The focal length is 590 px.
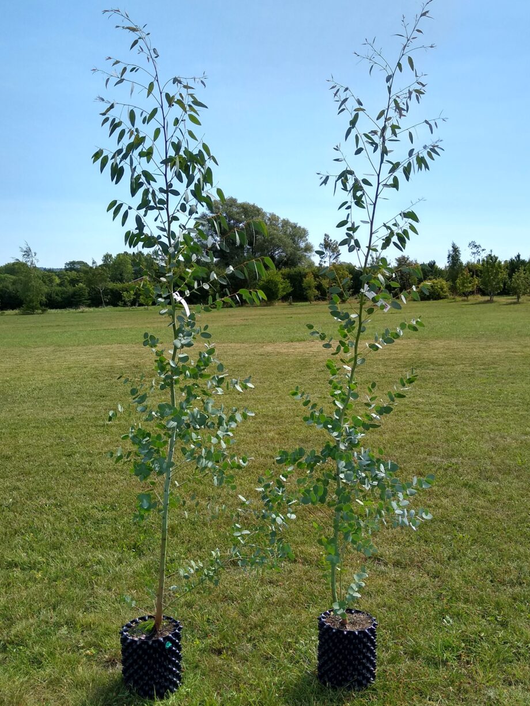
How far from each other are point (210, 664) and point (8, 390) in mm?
10358

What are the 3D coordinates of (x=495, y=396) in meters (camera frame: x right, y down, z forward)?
(4.00, 0.75, 10.18)

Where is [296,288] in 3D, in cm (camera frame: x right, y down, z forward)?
(297, -592, 5502)

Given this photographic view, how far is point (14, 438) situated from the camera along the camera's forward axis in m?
8.21

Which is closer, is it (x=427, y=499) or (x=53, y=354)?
(x=427, y=499)

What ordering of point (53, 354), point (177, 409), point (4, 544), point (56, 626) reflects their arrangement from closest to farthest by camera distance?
point (177, 409) → point (56, 626) → point (4, 544) → point (53, 354)

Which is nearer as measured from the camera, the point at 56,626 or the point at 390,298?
the point at 390,298

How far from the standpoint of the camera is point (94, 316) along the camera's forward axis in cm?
4428

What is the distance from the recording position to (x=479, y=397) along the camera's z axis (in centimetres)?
1014

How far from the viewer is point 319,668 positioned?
2852 millimetres

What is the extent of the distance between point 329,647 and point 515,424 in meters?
6.20

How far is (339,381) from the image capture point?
3.03 m

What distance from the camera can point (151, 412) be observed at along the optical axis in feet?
8.96

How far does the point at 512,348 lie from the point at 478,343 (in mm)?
1696

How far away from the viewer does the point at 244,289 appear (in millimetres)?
2613

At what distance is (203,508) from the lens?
5.38 metres

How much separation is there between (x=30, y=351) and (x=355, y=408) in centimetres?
1442

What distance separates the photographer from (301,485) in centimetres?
310

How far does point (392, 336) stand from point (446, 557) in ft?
7.26

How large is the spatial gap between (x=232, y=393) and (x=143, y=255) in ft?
28.8

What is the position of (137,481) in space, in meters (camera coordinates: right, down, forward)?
(-1.30, 1.31, 6.01)

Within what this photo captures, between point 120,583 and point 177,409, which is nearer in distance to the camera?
point 177,409

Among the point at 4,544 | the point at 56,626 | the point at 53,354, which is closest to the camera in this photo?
the point at 56,626
